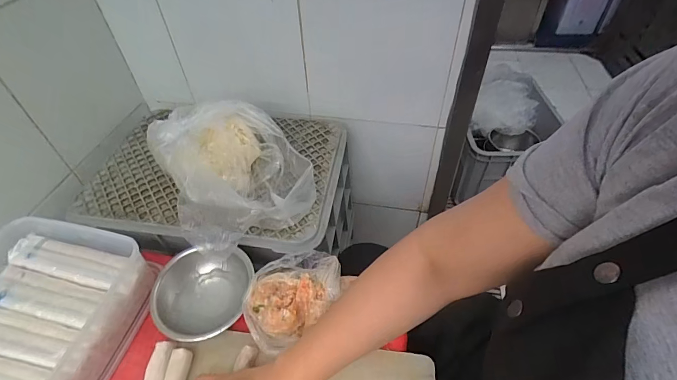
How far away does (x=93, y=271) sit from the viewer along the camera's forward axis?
582mm

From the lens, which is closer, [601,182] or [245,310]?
[601,182]

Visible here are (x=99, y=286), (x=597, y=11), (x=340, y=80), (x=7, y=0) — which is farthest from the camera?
(x=597, y=11)

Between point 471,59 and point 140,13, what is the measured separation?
751mm

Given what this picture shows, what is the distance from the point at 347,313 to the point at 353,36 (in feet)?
2.363

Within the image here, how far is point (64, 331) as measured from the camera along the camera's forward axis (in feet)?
1.674

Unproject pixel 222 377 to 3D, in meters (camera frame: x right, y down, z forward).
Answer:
(-0.144, 0.234, 0.446)

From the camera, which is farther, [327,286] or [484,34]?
[484,34]

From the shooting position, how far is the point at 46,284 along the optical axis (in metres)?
0.566

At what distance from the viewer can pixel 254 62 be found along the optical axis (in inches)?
40.35

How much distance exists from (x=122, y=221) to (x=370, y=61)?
0.716 m

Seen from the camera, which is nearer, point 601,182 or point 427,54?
point 601,182

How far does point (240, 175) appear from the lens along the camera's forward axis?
0.654 metres

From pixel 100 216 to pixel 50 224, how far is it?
0.086m

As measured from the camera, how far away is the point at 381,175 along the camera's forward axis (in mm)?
1003

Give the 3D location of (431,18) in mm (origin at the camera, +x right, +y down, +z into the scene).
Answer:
(215, -396, 828)

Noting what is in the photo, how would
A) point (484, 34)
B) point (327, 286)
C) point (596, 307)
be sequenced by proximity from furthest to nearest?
1. point (484, 34)
2. point (327, 286)
3. point (596, 307)

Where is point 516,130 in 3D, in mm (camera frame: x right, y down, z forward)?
(709, -237, 1426)

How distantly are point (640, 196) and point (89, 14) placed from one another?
1.037 meters

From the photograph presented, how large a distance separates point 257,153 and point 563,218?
56.0cm

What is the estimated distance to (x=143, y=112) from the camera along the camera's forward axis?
3.283 ft

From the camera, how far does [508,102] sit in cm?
133.1

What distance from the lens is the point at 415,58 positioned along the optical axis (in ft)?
3.305
